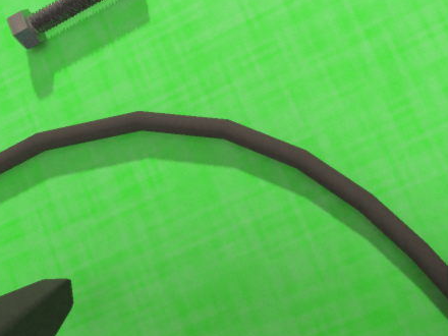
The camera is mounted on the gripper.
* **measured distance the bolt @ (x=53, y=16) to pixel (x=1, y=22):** 21 millimetres
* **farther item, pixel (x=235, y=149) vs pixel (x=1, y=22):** pixel (x=1, y=22)
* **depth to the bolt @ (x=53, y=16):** 151 millimetres
